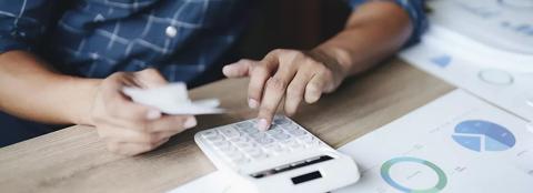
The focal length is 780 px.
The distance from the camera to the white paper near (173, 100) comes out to 82.9 cm.
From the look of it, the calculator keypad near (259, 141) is 87.5 cm from the camera.
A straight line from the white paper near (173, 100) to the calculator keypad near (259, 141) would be 11.2 cm long.
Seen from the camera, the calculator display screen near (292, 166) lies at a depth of 82.7 cm.
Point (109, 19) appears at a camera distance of 107.6 cm.
